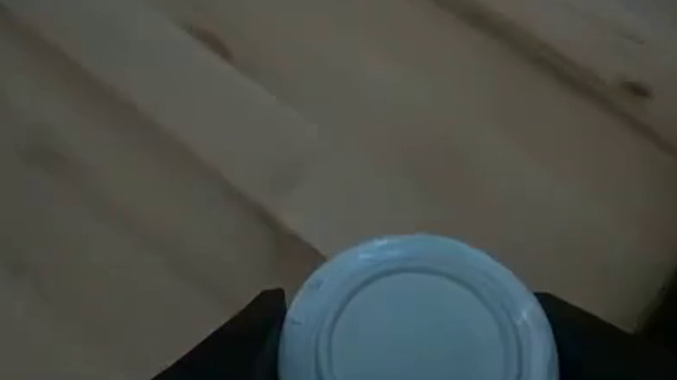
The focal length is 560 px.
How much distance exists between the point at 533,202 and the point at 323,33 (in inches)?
5.07

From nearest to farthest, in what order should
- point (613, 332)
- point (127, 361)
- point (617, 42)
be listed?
point (613, 332), point (127, 361), point (617, 42)

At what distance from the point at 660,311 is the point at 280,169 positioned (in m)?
0.186

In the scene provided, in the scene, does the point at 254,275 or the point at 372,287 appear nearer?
the point at 372,287

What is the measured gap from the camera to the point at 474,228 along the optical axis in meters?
0.259

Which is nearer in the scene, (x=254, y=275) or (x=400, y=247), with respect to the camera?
(x=400, y=247)

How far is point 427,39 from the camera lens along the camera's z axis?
0.277m

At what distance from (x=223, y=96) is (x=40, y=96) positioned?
0.086m

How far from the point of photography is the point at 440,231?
259 mm

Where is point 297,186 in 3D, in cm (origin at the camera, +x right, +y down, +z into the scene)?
(-1.9, -0.1, 26.4)

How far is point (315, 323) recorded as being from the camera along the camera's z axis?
89mm

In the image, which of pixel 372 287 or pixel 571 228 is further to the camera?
pixel 571 228

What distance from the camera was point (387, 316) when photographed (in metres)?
0.089

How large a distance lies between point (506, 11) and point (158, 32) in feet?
0.556

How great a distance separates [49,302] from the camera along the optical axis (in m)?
0.256

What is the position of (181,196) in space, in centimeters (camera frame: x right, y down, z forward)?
(-7.2, 0.4, 26.4)

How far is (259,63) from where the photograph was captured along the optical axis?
27.5 cm

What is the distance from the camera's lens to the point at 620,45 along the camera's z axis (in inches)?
10.82

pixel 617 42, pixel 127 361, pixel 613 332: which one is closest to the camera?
pixel 613 332

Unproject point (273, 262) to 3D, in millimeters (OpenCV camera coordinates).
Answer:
(-29, 33, 257)

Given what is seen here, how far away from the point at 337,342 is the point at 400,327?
1.0cm

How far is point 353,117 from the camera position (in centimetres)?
27.0

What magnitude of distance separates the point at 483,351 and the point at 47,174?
0.242 m
